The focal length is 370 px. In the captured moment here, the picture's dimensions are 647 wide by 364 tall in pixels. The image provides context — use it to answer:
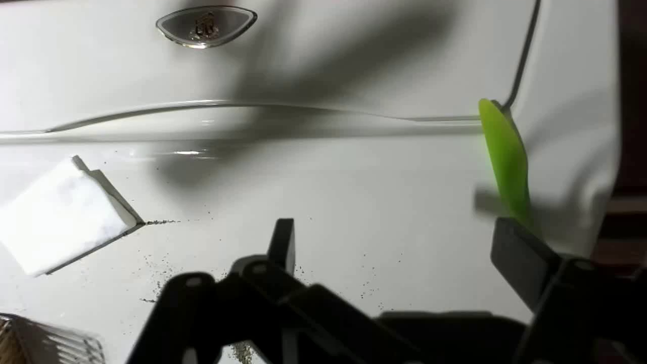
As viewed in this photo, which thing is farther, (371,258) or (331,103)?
(371,258)

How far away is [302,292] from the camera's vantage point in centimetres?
9.7

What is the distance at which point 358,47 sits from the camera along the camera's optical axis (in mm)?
283

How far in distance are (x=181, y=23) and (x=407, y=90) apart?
0.190 metres

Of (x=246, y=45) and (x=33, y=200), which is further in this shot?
(x=33, y=200)

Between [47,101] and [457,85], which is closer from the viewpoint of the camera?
[457,85]

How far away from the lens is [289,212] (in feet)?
1.139

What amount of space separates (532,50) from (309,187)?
0.660ft

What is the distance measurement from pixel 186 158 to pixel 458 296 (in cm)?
29.0

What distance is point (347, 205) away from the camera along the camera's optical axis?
0.334 m

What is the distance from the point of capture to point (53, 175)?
36.7 centimetres

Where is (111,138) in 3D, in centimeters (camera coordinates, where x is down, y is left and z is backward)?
(-4.4, 20.2, -34.9)

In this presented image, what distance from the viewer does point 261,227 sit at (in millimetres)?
360

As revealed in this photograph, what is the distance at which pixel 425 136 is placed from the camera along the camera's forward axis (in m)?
0.295

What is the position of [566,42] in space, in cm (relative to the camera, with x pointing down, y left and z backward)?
(-9.9, -16.7, -25.8)

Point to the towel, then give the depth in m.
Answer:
(60, 222), 0.387 m

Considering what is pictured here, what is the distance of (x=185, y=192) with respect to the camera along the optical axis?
354 mm

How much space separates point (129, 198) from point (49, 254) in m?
0.135
